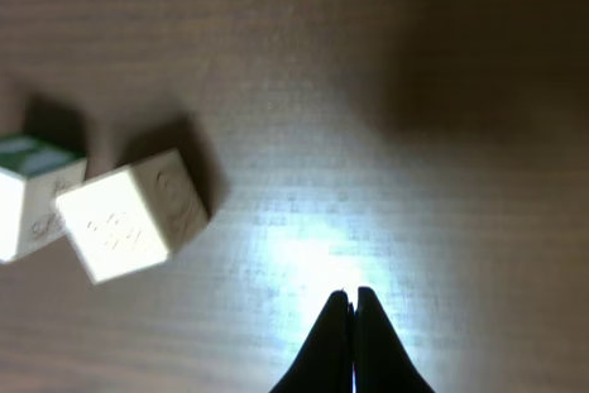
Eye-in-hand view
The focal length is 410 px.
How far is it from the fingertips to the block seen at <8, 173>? 11.6 cm
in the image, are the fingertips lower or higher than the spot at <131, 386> higher
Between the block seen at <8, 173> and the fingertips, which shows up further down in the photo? the fingertips
